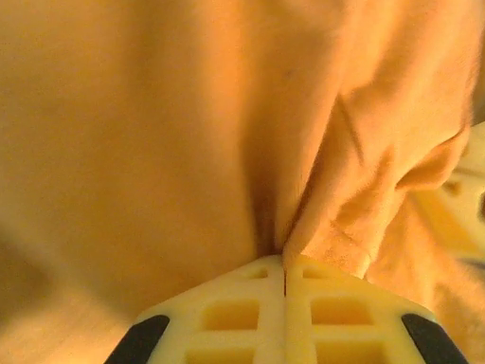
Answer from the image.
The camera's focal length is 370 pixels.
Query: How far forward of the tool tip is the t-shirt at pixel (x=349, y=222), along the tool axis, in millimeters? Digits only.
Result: 20
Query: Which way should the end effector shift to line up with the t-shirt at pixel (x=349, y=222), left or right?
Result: right
